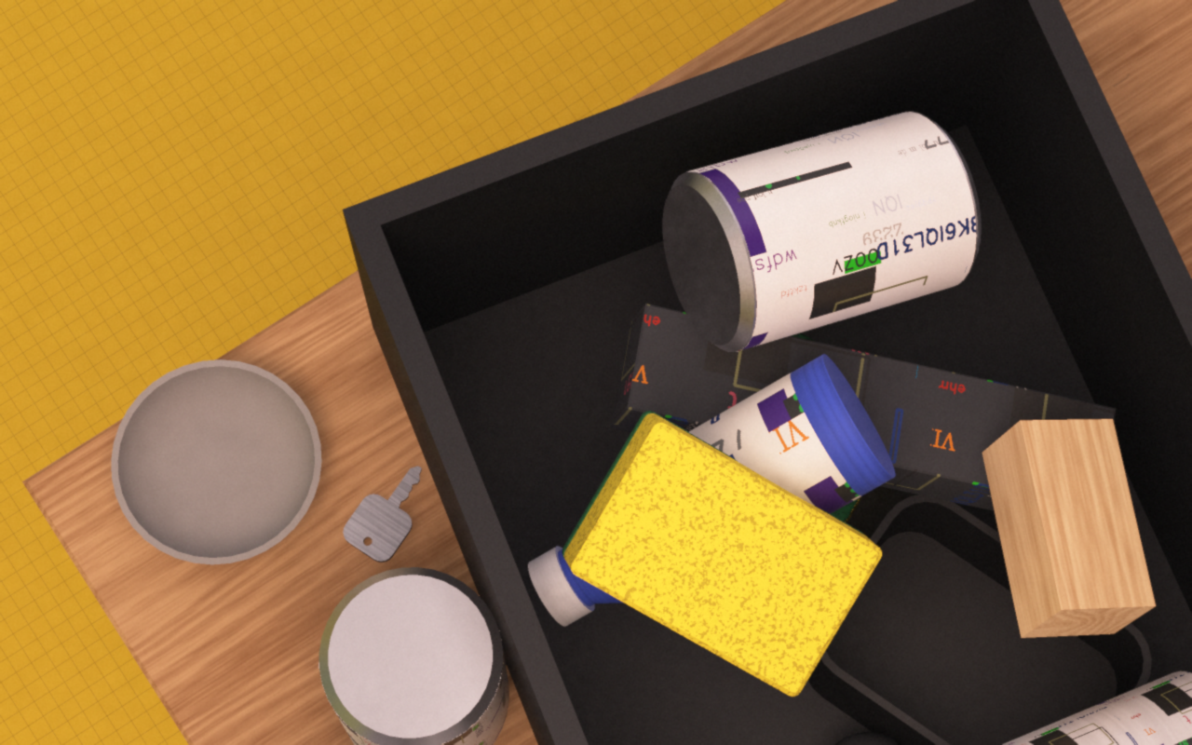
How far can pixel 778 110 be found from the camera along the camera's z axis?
1185 mm

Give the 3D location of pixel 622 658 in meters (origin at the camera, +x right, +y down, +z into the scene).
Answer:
(0.012, 0.126, 1.249)

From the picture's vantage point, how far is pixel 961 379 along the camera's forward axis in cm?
117.6

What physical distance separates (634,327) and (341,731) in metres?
0.227

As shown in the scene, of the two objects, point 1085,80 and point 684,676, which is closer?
point 1085,80

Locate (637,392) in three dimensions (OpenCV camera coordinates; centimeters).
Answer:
(1.7, 0.8, 114.8)

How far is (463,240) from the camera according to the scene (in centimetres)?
118.4

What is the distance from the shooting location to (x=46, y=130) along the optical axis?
2024 mm

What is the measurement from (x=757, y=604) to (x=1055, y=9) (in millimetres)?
272

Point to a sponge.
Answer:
[720,554]

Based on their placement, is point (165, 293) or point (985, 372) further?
point (165, 293)

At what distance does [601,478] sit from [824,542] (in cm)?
19.8

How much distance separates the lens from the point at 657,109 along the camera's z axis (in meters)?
1.138

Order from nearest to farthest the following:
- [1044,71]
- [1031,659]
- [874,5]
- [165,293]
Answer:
[1044,71], [1031,659], [874,5], [165,293]

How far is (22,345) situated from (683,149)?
91.3cm

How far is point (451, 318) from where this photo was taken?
1.284 meters

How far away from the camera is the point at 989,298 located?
1292 millimetres

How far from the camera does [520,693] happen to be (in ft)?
4.002

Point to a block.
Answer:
[1067,528]
